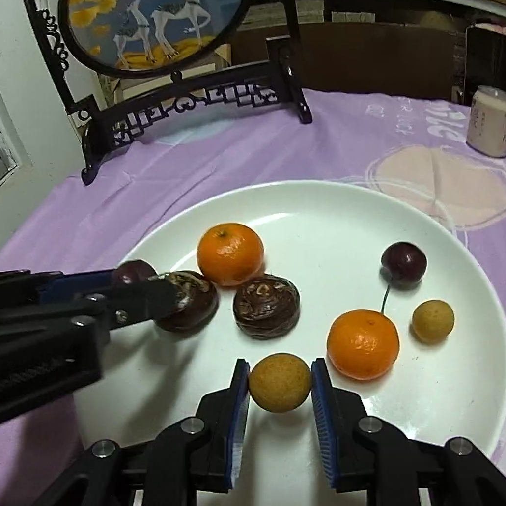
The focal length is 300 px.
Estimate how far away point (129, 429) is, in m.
0.147
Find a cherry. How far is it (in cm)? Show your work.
Position in the image: (403, 261)
Edge pixels: (404, 241), (404, 285)
Apparent span = 285 - 241 = 44 px
True span ~ 2.7 cm
Depth = focal length * true span / apparent span = 300 * 2.7 / 44 = 18.4 cm
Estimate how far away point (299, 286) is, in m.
0.203
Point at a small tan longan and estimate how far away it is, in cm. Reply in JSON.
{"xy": [279, 382], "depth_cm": 10.9}
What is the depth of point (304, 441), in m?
0.142
